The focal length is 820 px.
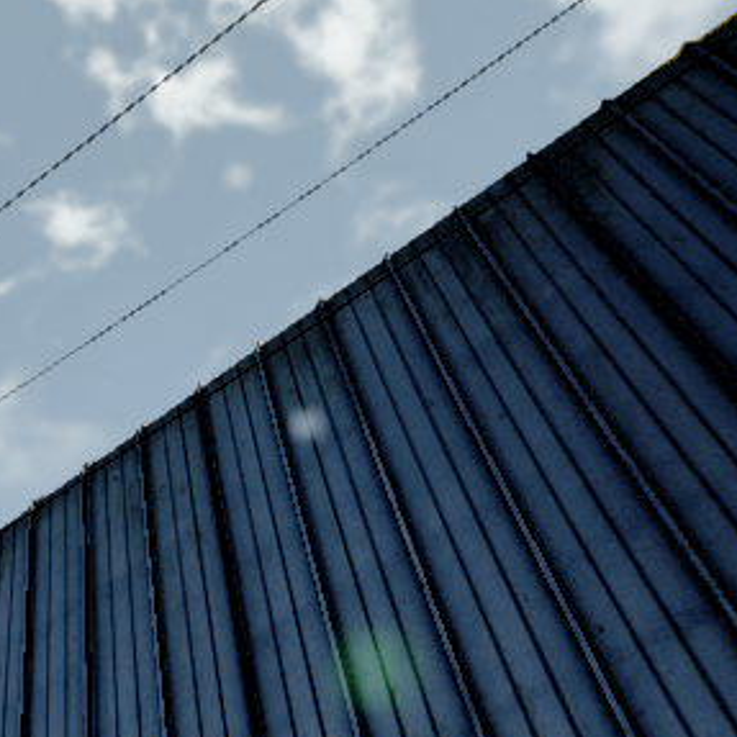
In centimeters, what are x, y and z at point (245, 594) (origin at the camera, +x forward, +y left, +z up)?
(1231, 187, -326)

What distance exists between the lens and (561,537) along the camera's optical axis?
10289 mm

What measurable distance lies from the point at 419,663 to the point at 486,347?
438cm

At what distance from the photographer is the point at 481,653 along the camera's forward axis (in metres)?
10.1

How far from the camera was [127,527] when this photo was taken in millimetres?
14400

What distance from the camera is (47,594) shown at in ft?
48.0

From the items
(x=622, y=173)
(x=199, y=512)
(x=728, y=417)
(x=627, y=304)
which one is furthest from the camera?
(x=199, y=512)

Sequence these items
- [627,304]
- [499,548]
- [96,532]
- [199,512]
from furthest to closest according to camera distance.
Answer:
1. [96,532]
2. [199,512]
3. [627,304]
4. [499,548]

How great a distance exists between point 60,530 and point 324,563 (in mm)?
6293

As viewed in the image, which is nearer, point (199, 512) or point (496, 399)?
point (496, 399)

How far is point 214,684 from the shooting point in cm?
1181

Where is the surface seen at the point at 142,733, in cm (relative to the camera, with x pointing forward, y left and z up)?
(1203, 330, -516)

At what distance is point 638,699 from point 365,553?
380 centimetres

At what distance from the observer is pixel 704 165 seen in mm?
11847

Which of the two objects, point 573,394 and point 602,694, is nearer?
point 602,694

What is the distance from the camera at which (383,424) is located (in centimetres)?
1254

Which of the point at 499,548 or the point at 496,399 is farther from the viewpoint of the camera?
the point at 496,399

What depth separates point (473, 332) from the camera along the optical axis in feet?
41.1

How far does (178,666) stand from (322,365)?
16.7ft

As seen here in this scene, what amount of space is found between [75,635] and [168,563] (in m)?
2.09

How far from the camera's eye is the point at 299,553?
12.2 metres

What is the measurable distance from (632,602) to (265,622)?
196 inches

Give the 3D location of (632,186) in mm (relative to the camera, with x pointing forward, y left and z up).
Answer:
(12322, -3775, 2703)
